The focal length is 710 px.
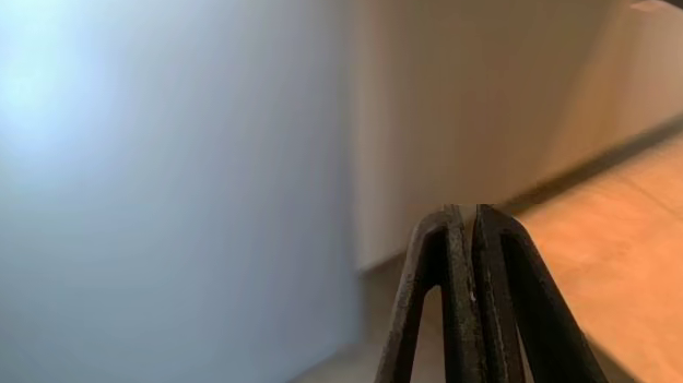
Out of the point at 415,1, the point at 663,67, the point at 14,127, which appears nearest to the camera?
the point at 14,127

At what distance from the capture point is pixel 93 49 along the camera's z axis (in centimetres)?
67.2

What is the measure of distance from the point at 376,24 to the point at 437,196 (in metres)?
0.37

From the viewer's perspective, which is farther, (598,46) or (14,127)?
(598,46)

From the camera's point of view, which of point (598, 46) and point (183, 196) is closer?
point (183, 196)

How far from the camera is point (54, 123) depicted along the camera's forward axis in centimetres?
68.7

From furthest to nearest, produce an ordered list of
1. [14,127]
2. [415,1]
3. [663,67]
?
[663,67] > [415,1] > [14,127]

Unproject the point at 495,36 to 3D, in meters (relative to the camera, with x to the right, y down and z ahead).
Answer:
(0.231, -0.231, 1.056)

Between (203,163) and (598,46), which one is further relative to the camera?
(598,46)

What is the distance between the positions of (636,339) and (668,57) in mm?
567

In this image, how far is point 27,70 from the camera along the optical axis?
0.65 meters

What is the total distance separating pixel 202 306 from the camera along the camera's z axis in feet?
3.00

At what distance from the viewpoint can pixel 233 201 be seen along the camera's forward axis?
85.4 cm

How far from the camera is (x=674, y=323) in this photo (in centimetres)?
117.8

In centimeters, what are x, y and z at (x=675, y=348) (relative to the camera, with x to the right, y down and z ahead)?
(57.2, 26.8, 113.8)

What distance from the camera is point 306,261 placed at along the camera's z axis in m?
0.98

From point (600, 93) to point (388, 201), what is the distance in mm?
476

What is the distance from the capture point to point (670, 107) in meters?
1.46

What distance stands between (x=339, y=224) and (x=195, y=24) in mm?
362

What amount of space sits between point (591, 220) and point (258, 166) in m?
0.81

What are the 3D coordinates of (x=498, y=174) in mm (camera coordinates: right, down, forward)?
(283, -31, 1250)

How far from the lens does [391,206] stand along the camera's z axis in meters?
1.14

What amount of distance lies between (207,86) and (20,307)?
1.013ft
